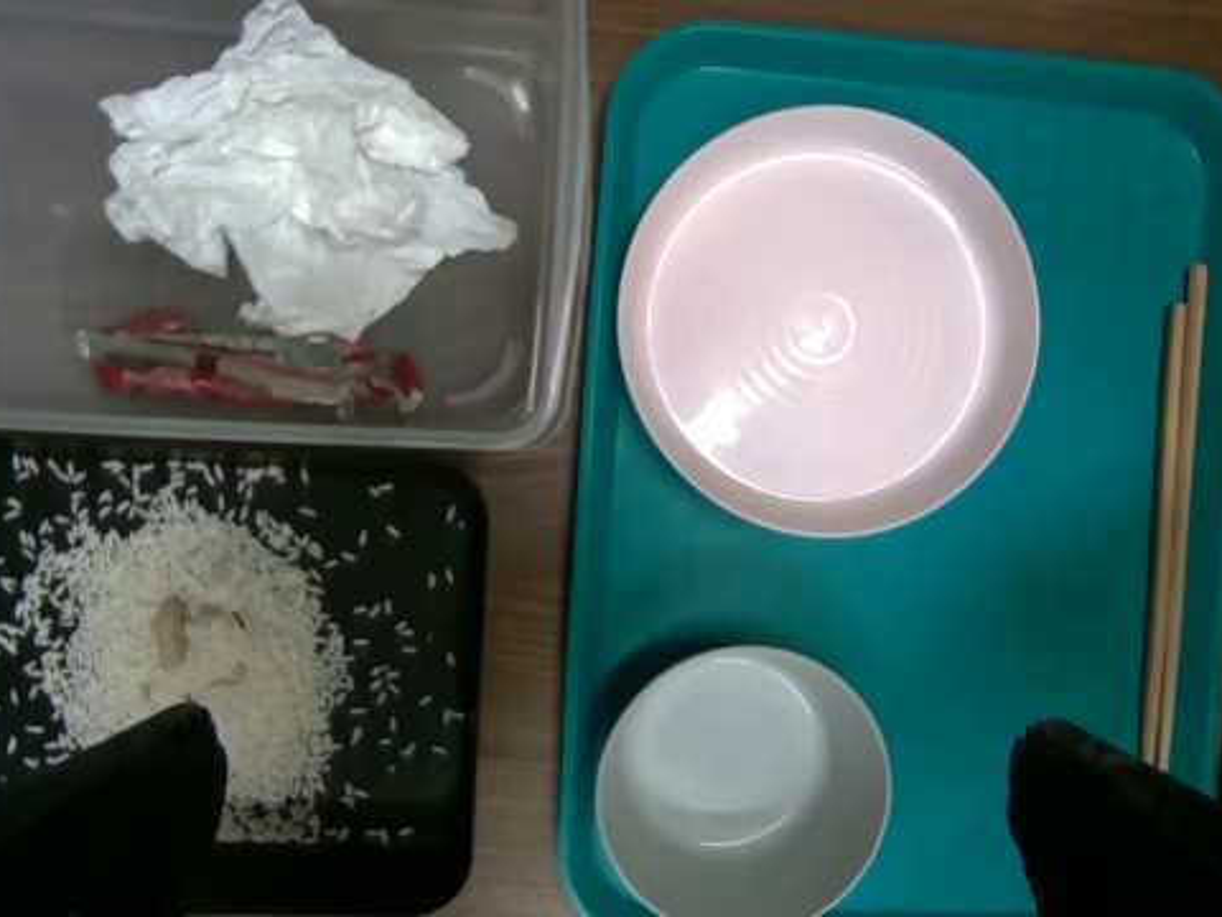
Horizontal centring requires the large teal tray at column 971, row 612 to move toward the left.
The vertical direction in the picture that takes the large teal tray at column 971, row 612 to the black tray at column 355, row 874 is down.
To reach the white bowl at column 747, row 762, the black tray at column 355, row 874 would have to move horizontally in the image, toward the right.
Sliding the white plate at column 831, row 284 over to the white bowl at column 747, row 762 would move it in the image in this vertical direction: down.
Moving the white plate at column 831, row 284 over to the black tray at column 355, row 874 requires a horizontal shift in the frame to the left.
